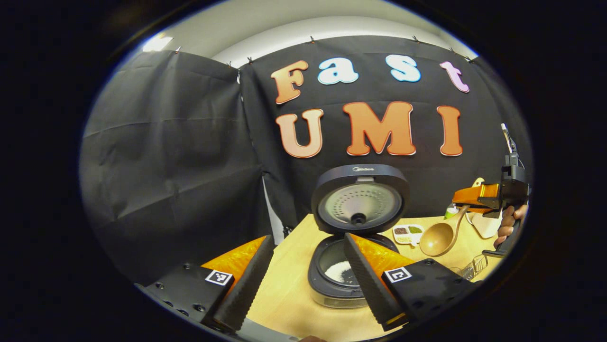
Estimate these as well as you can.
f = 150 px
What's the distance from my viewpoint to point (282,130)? 942 mm
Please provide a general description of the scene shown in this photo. The view is through a circular wide-angle lens, with two orange and black gripper jaws in the foreground. Beyond them, an open dark appliance stands on a light wooden table, and at the right another orange and black gripper is near a ladle. Black curtains hang behind the table, bearing large colourful letters that read "Fast UMI".
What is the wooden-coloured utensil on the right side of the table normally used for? Scooping or serving food.
